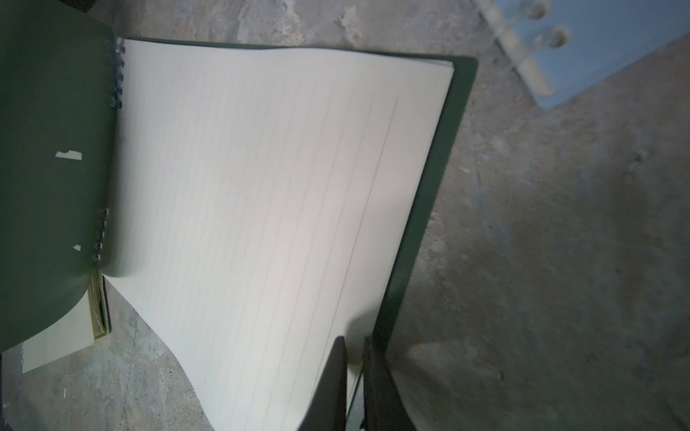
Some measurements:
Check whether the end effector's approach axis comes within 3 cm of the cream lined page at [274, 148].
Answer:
no
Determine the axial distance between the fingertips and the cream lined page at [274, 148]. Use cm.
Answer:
5.6 cm ahead.
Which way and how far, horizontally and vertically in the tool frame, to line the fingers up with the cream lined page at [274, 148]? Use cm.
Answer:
Move the gripper 3.8 cm to the left and 6.1 cm up.
